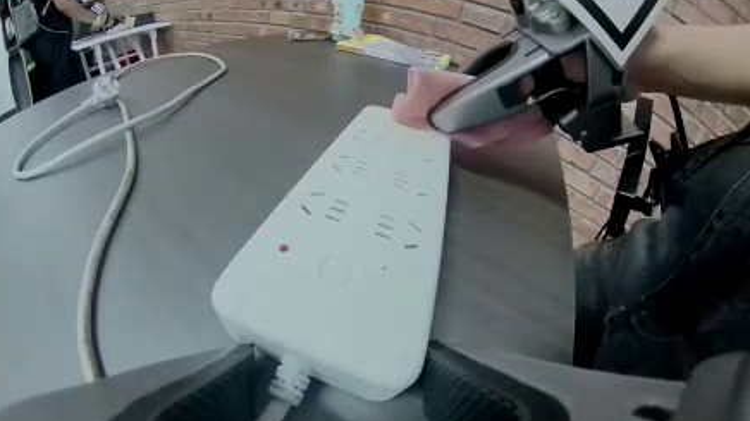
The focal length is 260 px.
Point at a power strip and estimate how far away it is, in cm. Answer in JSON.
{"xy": [332, 286], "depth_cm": 9.9}
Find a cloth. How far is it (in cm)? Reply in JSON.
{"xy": [429, 86], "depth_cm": 18.7}
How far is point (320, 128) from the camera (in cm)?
25.7
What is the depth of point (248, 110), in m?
0.276
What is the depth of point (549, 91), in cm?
14.5
